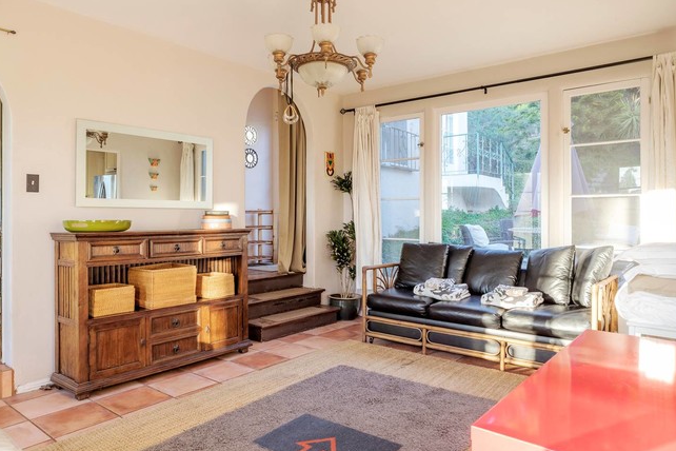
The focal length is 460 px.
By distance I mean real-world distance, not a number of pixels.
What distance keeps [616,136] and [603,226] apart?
0.78 meters

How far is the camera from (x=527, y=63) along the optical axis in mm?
4463

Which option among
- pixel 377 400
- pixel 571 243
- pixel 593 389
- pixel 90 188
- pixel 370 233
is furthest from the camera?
pixel 370 233

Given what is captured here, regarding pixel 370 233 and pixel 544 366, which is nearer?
pixel 544 366

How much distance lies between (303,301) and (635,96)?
3720 mm

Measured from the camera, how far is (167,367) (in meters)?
3.44

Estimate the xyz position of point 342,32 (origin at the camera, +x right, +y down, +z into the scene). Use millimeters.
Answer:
(38, -1577, 3793)

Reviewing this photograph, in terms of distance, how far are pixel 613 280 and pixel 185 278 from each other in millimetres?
3179

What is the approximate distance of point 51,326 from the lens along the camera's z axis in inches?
130

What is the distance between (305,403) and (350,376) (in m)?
0.56

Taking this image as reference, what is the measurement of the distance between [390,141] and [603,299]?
3.02 meters

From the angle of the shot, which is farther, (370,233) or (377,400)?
(370,233)

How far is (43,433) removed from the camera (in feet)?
8.36

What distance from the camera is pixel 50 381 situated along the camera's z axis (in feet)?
10.7

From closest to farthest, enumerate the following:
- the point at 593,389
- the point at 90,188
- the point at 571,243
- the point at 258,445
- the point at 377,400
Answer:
the point at 593,389 < the point at 258,445 < the point at 377,400 < the point at 90,188 < the point at 571,243

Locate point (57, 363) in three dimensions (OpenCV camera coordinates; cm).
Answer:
(-197, 96, 325)

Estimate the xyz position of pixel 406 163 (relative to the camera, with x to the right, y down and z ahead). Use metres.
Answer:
(0.79, -0.70, 5.31)

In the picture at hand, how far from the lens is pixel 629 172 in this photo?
3971mm

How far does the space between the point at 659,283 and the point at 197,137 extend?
3.62m

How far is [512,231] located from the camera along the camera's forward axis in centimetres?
460

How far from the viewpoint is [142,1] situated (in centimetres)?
325

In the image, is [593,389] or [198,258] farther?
[198,258]

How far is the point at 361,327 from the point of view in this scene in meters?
4.71
